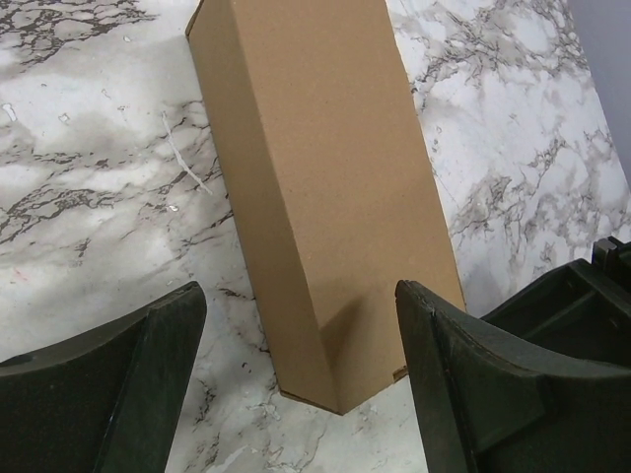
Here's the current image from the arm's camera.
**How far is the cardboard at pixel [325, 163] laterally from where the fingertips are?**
right 1.0 cm

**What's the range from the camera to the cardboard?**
approximately 15.9 cm

